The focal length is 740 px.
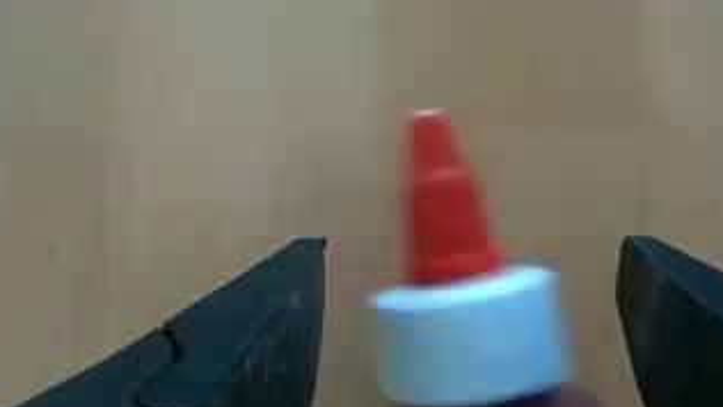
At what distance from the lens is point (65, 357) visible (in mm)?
131

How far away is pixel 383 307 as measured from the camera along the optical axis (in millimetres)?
109

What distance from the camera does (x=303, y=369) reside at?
0.308ft

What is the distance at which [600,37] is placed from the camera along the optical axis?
127 mm

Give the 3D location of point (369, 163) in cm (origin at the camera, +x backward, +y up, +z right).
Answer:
(-12.9, 0.7, 0.1)

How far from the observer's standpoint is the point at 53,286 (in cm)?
13.1

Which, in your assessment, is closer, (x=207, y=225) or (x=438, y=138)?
(x=438, y=138)

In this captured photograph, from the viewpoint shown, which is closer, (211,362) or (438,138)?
(211,362)

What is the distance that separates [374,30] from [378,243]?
3.7 cm

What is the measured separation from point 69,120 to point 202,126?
0.024 m

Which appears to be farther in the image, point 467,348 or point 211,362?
point 467,348

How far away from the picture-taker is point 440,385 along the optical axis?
0.101 m

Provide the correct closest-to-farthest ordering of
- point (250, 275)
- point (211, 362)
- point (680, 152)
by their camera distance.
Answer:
point (211, 362) → point (250, 275) → point (680, 152)

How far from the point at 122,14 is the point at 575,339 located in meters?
0.098

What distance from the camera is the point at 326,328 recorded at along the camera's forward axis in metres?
0.129

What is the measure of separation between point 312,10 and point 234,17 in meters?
0.014

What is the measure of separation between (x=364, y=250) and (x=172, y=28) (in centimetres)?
5.2

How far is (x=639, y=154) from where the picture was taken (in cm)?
12.7

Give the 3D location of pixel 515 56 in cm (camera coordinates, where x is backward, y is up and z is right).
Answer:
(-12.8, 2.6, 2.7)

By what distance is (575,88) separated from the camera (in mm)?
128

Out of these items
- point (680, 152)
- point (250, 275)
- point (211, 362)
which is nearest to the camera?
point (211, 362)

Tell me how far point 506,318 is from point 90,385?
0.055 metres

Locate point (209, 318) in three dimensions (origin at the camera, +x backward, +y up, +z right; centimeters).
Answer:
(-7.9, -1.2, -1.6)
